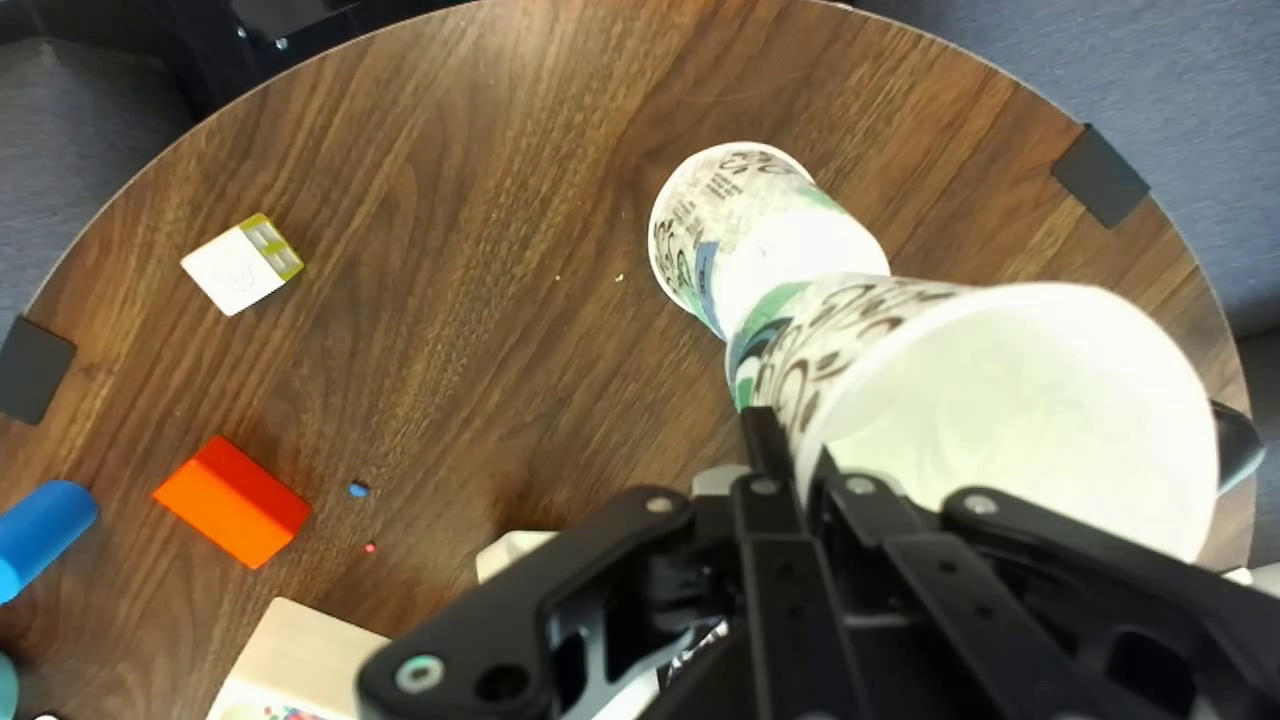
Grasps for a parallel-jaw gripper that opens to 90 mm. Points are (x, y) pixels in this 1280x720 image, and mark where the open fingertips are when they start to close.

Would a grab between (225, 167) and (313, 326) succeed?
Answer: Yes

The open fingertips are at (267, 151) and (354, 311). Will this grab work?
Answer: No

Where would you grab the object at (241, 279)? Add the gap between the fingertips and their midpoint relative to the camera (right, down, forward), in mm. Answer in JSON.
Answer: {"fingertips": [[207, 188], [297, 323]], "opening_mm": 69, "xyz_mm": [-176, -48, 332]}

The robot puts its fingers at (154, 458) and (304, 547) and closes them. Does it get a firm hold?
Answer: Yes

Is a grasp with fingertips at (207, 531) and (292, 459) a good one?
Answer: Yes

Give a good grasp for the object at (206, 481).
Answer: [[160, 445], [303, 550]]

